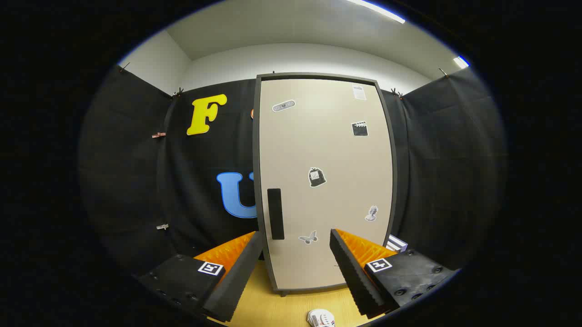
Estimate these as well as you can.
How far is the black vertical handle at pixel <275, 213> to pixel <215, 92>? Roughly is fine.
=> 100 cm
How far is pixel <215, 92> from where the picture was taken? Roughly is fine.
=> 79 cm
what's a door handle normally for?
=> It's gripped to pull or push a door open or closed.
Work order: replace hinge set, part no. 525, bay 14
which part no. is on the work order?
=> 525
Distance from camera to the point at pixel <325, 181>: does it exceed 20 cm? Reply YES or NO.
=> YES
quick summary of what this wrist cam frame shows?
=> A gripper with two jaws facing a beige, dark-framed door or panel with stickers on it, with black curtains and big letters behind.
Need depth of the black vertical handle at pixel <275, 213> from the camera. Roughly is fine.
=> 33 cm
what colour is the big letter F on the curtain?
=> Yellow
